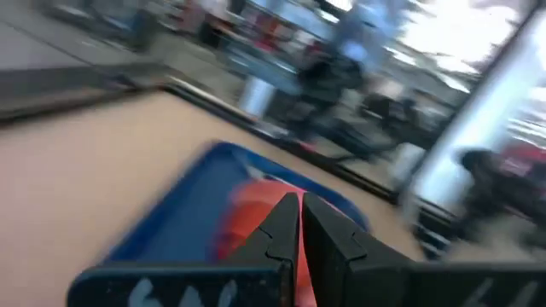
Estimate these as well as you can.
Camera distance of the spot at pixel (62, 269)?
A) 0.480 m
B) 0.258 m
B
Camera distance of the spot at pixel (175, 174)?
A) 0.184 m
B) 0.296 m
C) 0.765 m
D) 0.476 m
D
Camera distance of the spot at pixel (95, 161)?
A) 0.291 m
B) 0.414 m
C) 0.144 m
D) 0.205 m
B
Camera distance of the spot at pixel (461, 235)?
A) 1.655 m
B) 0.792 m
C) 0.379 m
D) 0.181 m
B
